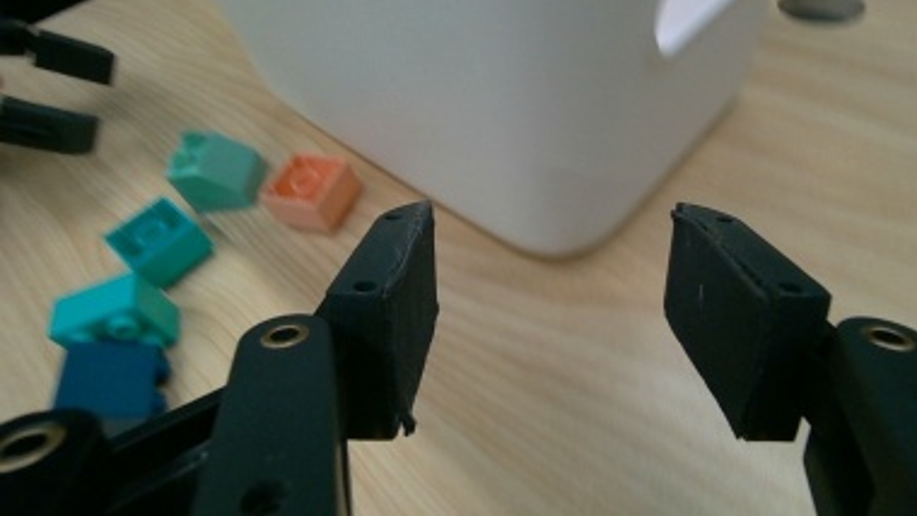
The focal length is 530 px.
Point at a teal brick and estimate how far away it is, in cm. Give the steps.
Location: (119, 309)
Edge pixels: (113, 280), (113, 338)
Apparent size = 338 - 280 = 58 px
Actual size ≈ 2.3 cm
Distance = focal length × actual size / apparent size = 530 × 2.3 / 58 = 21.0 cm
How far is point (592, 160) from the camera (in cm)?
17.4
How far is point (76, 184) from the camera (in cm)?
30.6
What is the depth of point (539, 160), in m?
0.170
